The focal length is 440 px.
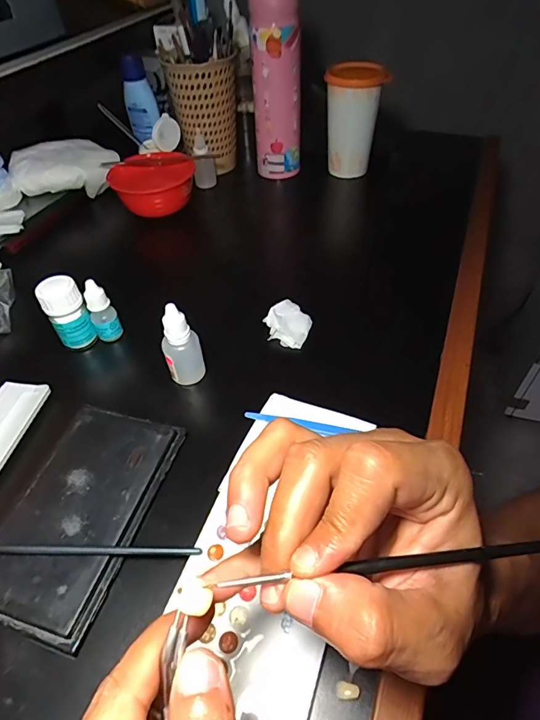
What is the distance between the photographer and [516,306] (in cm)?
128.2

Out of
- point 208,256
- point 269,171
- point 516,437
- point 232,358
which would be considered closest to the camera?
point 269,171

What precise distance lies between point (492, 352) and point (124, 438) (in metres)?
1.354

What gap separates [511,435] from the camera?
1.200m

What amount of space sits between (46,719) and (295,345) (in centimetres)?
30.2

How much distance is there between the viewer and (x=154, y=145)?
59.0 centimetres

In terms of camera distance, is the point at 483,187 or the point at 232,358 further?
the point at 483,187

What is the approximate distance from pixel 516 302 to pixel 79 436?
4.209 ft

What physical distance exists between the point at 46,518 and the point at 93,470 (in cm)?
4.1

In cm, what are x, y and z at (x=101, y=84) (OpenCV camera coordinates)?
(-25.6, -41.8, 67.1)

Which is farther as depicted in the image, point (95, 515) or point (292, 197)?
point (292, 197)

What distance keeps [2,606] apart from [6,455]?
0.117 metres

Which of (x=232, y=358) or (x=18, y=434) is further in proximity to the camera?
(x=232, y=358)

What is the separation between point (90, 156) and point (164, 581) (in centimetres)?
52.4

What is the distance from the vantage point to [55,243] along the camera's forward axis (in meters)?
0.639

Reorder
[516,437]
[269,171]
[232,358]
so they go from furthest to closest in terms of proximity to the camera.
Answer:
[516,437] > [232,358] > [269,171]

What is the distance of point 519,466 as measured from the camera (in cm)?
114.9

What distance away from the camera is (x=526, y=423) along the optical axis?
3.976 ft

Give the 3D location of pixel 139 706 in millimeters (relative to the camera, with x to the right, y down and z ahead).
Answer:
(-40, 108, 137)

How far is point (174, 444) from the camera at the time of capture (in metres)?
0.337

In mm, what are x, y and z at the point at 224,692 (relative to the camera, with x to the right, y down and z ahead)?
(-14, 106, 141)

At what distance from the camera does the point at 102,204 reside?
0.626 metres

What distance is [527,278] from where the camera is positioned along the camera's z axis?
1.191 m
